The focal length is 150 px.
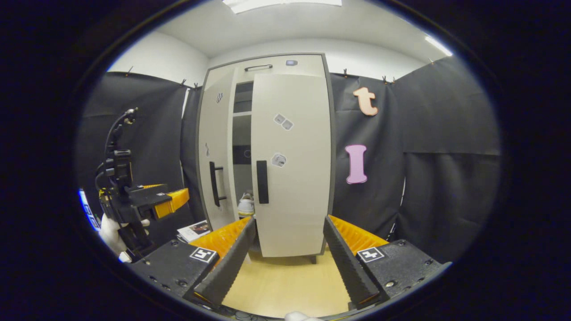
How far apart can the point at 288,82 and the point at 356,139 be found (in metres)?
0.772

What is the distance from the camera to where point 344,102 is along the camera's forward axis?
95.6 cm

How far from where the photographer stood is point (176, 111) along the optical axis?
0.893 m

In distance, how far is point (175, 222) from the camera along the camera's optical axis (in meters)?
0.844

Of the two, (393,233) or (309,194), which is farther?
(393,233)

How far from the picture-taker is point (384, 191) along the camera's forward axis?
3.101ft

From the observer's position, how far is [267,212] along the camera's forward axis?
1.419 ft

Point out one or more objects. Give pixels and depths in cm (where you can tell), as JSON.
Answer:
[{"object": "booklet", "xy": [195, 230], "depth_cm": 68.2}, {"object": "black cloth wall", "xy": [441, 178]}, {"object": "pale wooden tabletop", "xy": [285, 285]}, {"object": "shoe", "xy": [246, 206], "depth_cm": 54.4}]

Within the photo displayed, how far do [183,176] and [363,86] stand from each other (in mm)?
1829

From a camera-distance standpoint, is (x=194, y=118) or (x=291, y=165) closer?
(x=291, y=165)

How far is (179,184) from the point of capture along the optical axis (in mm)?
985

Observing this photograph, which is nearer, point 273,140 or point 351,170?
point 273,140

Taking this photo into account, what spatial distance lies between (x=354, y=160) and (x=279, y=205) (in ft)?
2.534

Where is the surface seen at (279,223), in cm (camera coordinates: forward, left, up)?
(44.4, 2.4, -22.8)

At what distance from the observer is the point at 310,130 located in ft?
1.384

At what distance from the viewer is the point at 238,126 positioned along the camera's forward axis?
0.741 metres

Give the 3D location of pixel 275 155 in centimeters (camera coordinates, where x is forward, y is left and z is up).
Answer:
(41.1, 3.3, 2.9)

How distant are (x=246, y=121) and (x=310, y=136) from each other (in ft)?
1.073
